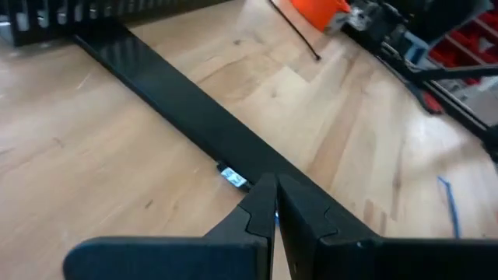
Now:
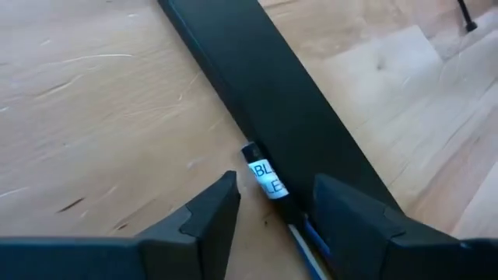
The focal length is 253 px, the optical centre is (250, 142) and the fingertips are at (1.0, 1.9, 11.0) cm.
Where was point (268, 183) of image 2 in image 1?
[235, 179]
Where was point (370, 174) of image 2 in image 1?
[285, 163]
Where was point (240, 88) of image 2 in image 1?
[203, 133]
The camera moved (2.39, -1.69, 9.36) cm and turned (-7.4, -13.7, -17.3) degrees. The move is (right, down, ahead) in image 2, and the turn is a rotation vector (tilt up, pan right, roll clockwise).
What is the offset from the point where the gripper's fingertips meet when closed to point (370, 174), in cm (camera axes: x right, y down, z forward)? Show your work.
Match in image 1: (285, 163)
Lens distortion: small
Without the rotation = (285, 163) rotated by (7.4, 13.7, 17.3) degrees = (345, 150)
Shift in x = 345 - 370 = -25 px
Pixels from centre = 345 - 250 = 95 px
Depth = (focal length · move right - pixels from centre · move ahead) / shift = (253 · 2.39 - 95 · 9.36) / (-25) = (604.67 - 889.2) / (-25) = -284.53 / (-25) = 11.4 cm
Right of the camera = (x - centre x) · depth / focal length = (370 - 250) · 11.4 / 253 = 5.4 cm
Down from the camera = (y - centre y) · depth / focal length = (174 - 142) · 11.4 / 253 = 1.4 cm
From the fingertips = (right, down, depth) - fingertips = (5.4, 1.4, 11.4) - (1.0, 1.9, 11.0) = (4.4, -0.5, 0.4) cm
Between the fingers? maybe
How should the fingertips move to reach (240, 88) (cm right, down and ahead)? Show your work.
Match in image 1: (203, 133)
Lens distortion: small
Without the rotation = (203, 133) rotated by (7.4, 13.7, 17.3) degrees = (273, 96)
Shift in x = 273 - 240 = 33 px
Pixels from centre = 273 - 250 = 23 px
Depth = (focal length · move right - pixels from centre · move ahead) / shift = (253 · 2.39 - 23 · 9.36) / 33 = (604.67 - 215.28) / 33 = 389.39 / 33 = 11.8 cm
Right of the camera = (x - centre x) · depth / focal length = (240 - 250) · 11.8 / 253 = -0.5 cm
Down from the camera = (y - centre y) · depth / focal length = (88 - 142) · 11.8 / 253 = -2.5 cm
From the fingertips = (right, down, depth) - fingertips = (-0.5, -2.5, 11.8) - (1.0, 1.9, 11.0) = (-1.5, -4.4, 0.8) cm
Between the fingers? no
